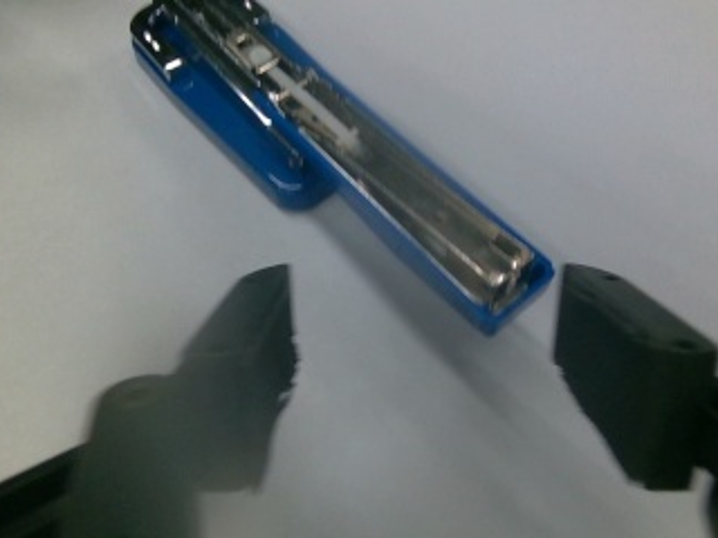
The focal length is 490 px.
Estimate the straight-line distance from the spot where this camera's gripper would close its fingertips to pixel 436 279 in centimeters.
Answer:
2.0

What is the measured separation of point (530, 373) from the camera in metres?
0.144

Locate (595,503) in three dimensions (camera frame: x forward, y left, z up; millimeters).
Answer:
(126, -63, -62)

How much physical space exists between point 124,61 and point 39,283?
4.51 inches

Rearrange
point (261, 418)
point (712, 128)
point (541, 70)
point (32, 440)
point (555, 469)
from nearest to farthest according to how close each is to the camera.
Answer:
point (261, 418), point (555, 469), point (32, 440), point (712, 128), point (541, 70)

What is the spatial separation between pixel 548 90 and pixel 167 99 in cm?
16.2

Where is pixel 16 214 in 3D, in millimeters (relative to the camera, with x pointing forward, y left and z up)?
(195, 133, 21)

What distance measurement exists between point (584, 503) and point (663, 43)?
18.6cm

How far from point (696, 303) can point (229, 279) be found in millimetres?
152

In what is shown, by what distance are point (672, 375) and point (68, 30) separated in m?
0.292

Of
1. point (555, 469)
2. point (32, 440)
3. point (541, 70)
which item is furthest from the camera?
point (541, 70)

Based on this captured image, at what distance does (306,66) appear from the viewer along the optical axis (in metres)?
0.172

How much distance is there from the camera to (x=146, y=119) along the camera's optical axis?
0.692 ft

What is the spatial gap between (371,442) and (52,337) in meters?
0.113

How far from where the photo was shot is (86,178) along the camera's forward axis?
0.199m

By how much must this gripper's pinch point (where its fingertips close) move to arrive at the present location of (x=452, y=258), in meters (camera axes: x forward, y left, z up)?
(0.013, -0.010, 0.009)

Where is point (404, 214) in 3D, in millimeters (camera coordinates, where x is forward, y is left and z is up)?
(135, -13, 15)

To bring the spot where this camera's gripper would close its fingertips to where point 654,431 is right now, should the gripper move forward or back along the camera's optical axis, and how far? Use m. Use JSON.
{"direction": "back", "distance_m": 0.043}

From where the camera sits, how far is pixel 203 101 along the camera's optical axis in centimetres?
19.7

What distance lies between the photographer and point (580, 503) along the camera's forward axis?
12.7cm

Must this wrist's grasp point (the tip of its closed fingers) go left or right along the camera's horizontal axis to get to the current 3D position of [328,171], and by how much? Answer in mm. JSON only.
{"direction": "left", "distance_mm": 23}

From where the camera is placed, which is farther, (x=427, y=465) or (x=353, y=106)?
(x=353, y=106)

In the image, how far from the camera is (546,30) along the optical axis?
0.209 meters

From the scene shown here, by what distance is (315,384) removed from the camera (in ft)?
0.493

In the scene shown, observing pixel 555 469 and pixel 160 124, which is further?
pixel 160 124

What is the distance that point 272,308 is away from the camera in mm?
83

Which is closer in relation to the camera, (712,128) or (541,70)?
(712,128)
